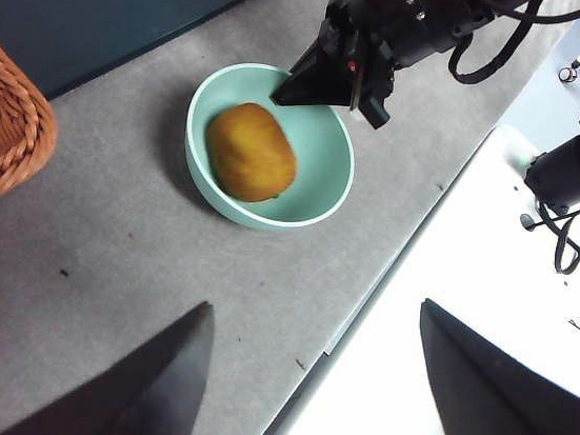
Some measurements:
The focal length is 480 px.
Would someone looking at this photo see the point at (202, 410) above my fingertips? Nope
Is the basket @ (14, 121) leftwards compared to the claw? Yep
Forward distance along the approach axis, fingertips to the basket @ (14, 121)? Approx. 5.6 inches
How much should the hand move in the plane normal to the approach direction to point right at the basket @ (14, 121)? 6.3 inches to the left and 0.8 inches up
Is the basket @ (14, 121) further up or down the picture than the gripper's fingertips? Up
